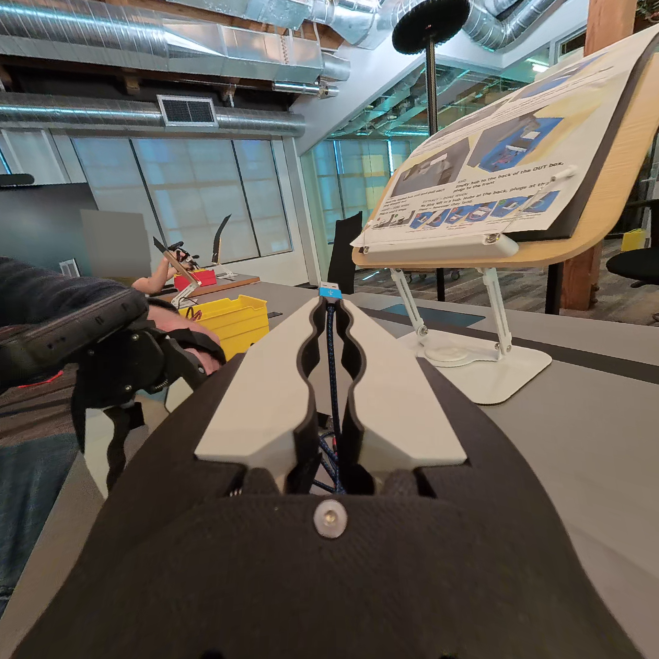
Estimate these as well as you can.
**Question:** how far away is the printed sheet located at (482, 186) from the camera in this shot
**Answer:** 0.33 m

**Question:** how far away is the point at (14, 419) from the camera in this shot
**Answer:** 2.14 m

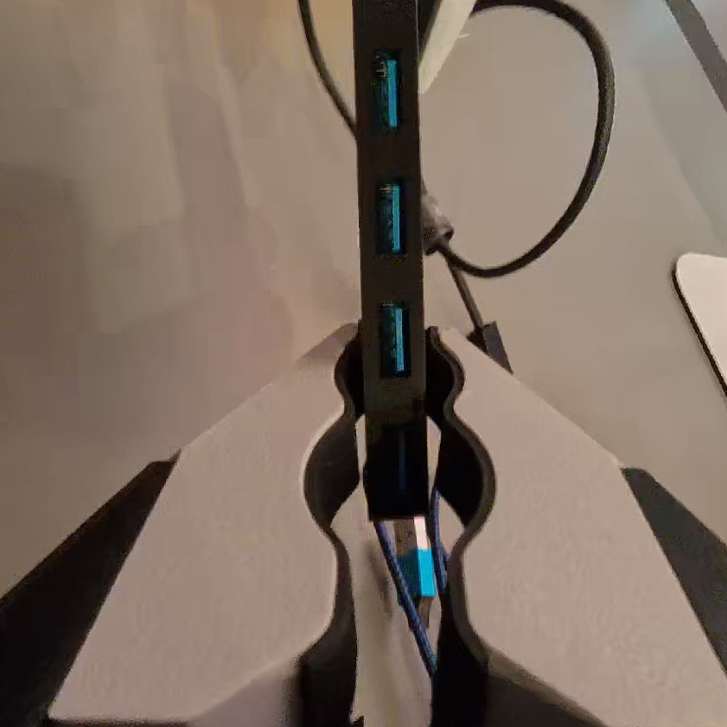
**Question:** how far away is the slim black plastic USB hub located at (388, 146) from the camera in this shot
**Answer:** 0.11 m

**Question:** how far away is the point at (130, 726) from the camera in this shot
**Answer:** 0.06 m

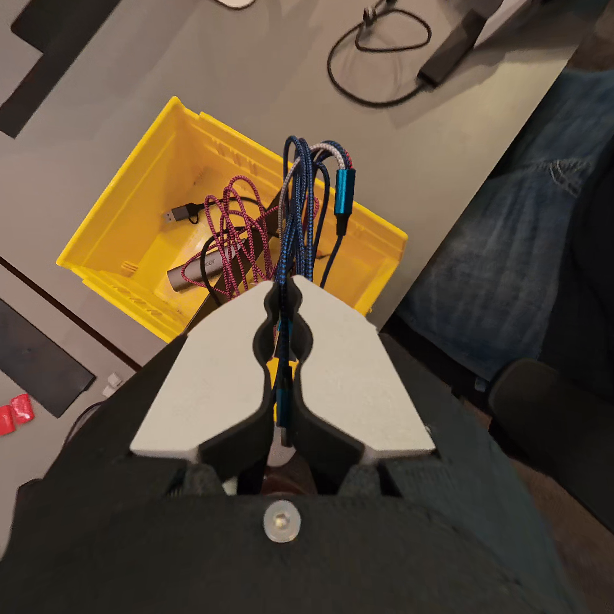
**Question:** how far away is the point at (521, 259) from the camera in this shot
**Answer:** 0.39 m

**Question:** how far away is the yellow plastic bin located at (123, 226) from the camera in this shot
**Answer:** 0.34 m

